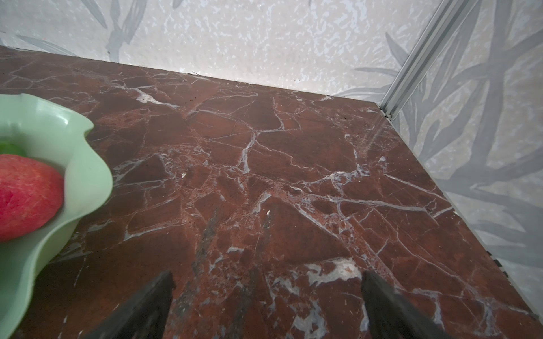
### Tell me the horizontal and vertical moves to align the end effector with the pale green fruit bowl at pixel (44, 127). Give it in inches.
7.1 left, 1.8 up

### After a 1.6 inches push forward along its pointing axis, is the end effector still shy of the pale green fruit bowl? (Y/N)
Y.

